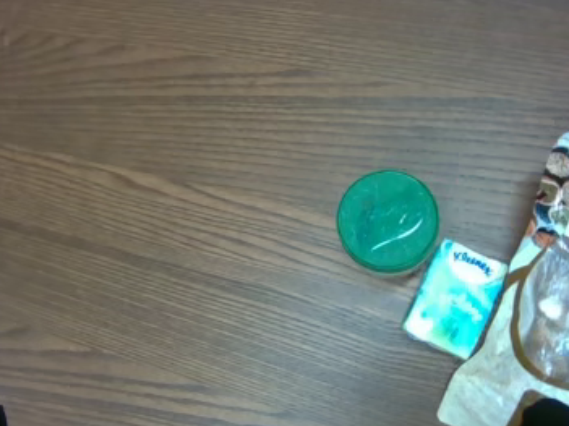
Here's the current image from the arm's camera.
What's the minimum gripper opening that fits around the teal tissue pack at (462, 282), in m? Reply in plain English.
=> Somewhere near 0.050 m.
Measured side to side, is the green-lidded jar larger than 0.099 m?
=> No.
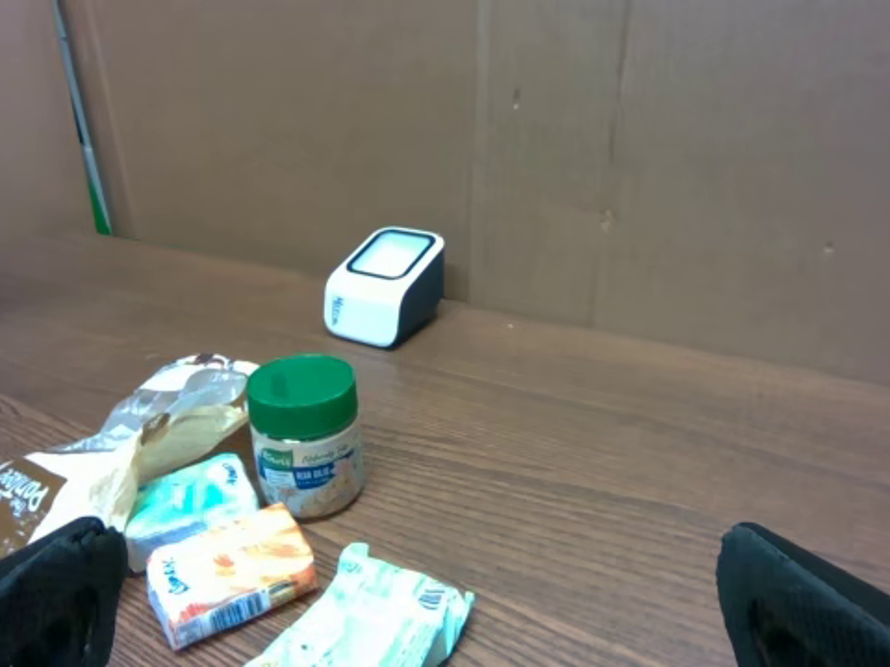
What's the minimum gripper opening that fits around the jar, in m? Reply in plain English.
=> Somewhere near 0.063 m.
